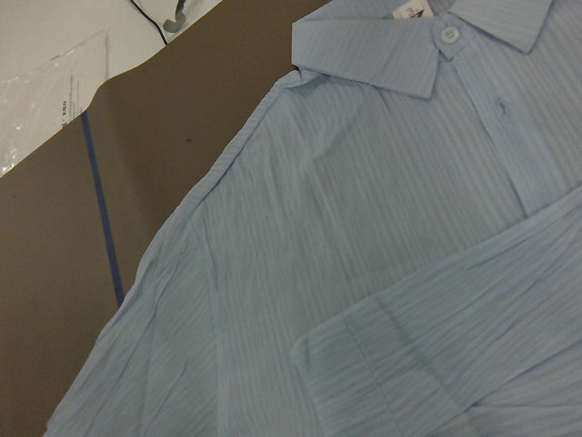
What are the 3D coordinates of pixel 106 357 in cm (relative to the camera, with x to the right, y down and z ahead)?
(-17.0, 12.8, 38.5)

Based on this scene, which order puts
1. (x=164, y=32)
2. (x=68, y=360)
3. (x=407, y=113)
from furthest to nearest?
(x=164, y=32) → (x=68, y=360) → (x=407, y=113)

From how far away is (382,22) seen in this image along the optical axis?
12.78 inches

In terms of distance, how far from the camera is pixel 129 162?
422mm

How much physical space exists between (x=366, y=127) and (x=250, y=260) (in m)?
0.137

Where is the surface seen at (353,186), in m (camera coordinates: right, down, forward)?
(0.045, -0.023, 0.309)

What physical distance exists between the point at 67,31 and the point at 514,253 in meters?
0.762

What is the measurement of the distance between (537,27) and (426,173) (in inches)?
4.58

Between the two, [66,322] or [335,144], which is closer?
[335,144]

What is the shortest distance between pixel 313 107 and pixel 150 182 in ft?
0.575

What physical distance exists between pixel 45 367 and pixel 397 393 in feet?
1.159

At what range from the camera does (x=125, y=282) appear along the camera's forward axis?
15.54 inches

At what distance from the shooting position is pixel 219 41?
0.399m

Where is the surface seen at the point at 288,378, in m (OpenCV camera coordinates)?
(-0.003, 0.116, 0.303)

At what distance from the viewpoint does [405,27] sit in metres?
0.315

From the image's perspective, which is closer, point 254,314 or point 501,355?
point 501,355

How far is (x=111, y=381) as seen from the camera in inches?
14.85

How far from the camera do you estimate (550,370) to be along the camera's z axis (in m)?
0.229

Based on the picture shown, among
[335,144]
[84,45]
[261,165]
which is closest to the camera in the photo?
[335,144]

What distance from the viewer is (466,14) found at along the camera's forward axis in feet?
0.969

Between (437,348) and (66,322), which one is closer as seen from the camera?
(437,348)

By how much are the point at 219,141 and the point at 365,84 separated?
0.137 metres

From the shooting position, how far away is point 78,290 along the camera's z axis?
0.421 metres
